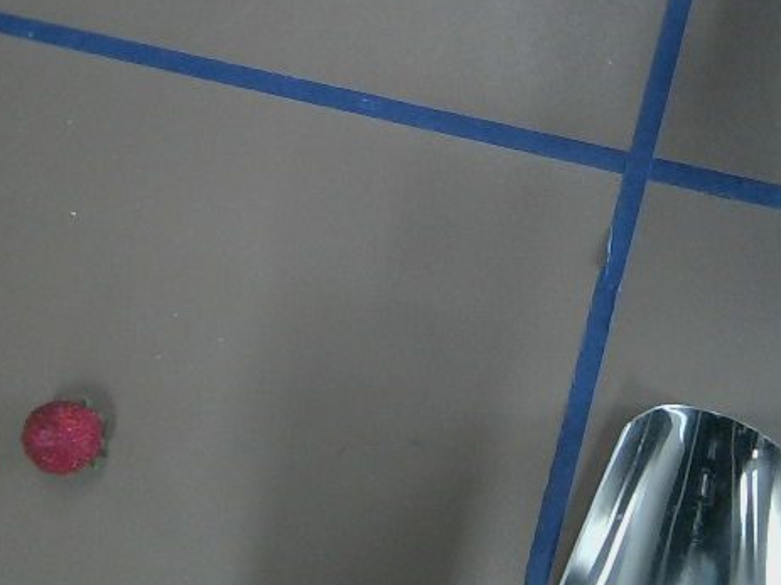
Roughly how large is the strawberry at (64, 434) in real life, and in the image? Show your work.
True span ≈ 3.1 cm
Opposite edges: (64, 400), (64, 474)
Apparent span = 474 - 400 = 74 px
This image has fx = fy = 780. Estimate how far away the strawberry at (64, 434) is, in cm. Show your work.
Distance from the camera = focal length * true span / apparent span = 780 * 3.1 / 74 = 32.7 cm
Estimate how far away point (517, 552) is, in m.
0.326
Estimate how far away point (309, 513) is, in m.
0.335
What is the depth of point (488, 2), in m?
0.349
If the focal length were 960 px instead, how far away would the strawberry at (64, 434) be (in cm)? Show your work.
Distance from the camera = focal length * true span / apparent span = 960 * 3.1 / 74 = 40.2 cm
